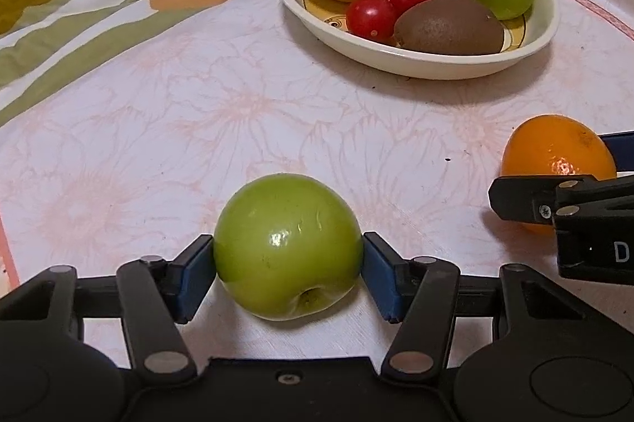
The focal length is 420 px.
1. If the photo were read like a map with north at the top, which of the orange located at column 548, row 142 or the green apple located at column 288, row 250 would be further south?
the green apple
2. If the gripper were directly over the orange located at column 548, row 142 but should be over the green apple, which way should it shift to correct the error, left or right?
left
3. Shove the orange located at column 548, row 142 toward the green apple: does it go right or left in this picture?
left
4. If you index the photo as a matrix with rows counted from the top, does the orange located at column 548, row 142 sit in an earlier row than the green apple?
yes
